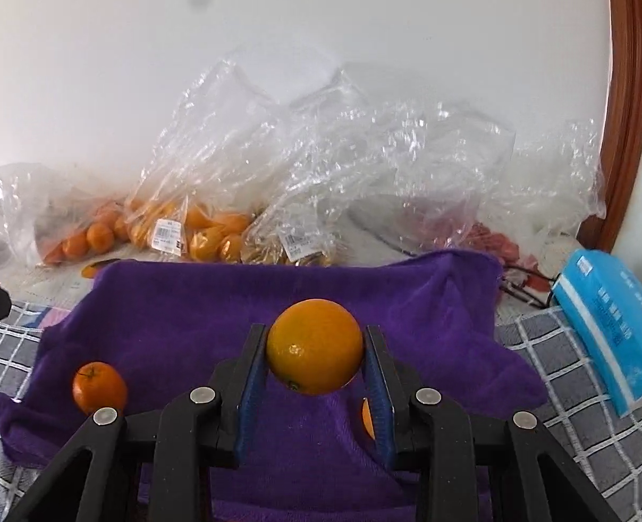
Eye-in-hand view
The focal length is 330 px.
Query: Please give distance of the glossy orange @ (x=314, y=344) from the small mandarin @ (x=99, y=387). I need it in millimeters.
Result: Roughly 172 millimeters in a straight line.
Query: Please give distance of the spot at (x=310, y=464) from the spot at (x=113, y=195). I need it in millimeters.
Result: Roughly 436 millimeters in a straight line.
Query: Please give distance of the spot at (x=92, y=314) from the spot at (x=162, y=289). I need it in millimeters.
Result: Roughly 73 millimeters in a straight line.
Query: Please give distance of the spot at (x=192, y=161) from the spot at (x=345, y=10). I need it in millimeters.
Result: Roughly 252 millimeters in a straight line.
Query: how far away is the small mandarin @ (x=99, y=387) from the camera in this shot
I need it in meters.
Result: 0.170 meters, roughly.
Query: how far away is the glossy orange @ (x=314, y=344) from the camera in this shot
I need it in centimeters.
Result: It's 10.1 centimeters away.
